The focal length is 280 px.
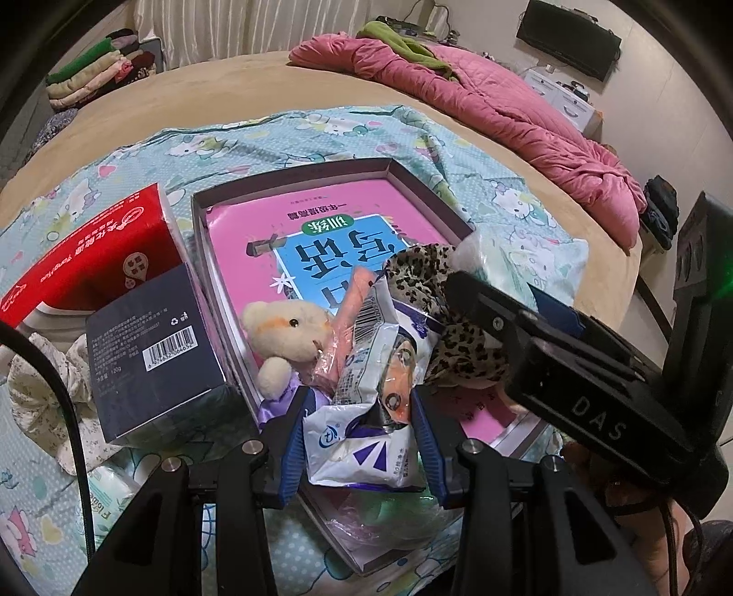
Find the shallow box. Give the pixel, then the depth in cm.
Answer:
(426, 193), 27.1 cm

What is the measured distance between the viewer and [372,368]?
0.115m

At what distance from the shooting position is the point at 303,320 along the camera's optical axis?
15.2 centimetres

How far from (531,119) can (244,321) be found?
32.21 inches

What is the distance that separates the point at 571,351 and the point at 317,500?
12.8 cm

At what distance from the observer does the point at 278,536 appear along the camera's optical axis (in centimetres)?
12.2

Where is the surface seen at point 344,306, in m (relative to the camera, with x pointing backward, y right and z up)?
(-0.164, -0.011, 0.008)

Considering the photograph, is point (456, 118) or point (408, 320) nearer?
point (408, 320)

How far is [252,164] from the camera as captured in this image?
0.967ft

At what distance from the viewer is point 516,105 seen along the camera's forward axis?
1.698ft

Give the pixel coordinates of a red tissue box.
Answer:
(87, 257)

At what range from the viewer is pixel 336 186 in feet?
0.911

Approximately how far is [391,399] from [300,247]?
0.525 feet

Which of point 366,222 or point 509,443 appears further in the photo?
point 366,222

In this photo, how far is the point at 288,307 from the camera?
0.505ft

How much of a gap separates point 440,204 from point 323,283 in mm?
150

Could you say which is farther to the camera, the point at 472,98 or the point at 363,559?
the point at 472,98

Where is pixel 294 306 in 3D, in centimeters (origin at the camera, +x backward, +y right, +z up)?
(-15.6, -3.9, 0.8)

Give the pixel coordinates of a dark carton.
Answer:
(151,349)

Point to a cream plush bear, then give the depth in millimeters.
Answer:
(289,333), 145 millimeters

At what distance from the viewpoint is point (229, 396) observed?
0.119m
